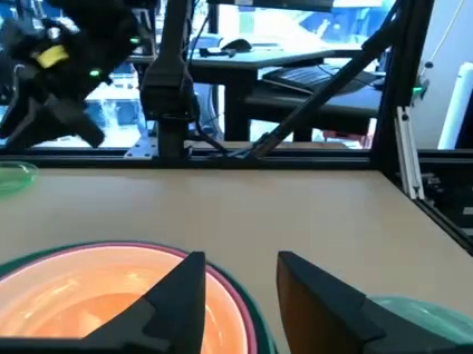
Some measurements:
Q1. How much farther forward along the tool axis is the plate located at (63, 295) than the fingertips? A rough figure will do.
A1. approximately 0.14 m

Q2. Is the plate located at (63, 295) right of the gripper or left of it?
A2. left

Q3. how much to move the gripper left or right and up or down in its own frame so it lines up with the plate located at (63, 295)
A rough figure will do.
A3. 0.12 m left; 0.10 m down

